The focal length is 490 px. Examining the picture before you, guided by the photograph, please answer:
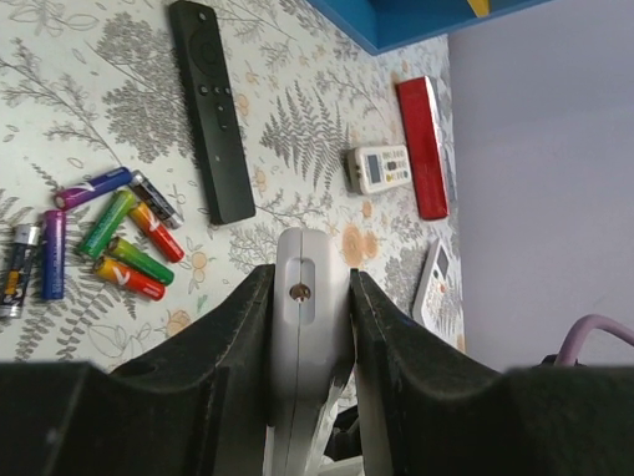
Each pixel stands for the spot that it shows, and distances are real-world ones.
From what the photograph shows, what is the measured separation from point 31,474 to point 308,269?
0.097m

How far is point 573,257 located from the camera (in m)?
0.765

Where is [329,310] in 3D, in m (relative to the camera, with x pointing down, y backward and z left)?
(0.018, -0.120, -0.003)

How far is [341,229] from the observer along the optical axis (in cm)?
48.6

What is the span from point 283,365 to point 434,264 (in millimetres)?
554

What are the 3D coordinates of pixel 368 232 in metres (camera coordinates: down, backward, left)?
(-0.006, -0.532, -0.056)

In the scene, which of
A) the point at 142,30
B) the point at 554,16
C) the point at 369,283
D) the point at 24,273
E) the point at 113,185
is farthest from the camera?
the point at 554,16

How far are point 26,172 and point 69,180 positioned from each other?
0.071 feet

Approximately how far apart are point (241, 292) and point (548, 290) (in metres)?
0.767

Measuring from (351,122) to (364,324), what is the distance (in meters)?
0.447

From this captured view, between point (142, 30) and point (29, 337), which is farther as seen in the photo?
point (142, 30)

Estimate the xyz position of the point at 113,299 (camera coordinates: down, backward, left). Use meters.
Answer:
(0.034, -0.266, 0.110)

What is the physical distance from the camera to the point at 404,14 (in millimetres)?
557

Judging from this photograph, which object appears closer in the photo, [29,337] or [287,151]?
[29,337]

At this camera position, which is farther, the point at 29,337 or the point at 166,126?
the point at 166,126

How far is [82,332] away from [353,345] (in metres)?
0.182

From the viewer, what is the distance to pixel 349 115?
0.522m

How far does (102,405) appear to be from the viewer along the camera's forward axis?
38mm

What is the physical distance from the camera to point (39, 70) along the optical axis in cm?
24.1

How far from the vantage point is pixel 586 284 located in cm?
75.0

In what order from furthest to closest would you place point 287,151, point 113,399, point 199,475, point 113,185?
1. point 287,151
2. point 113,185
3. point 199,475
4. point 113,399

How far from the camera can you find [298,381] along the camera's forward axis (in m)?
0.116

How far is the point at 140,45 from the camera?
0.294 meters
